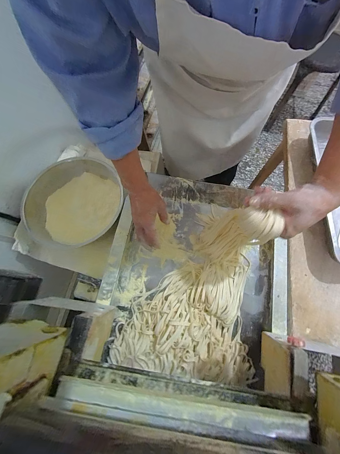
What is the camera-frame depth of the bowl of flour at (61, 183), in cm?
54.7
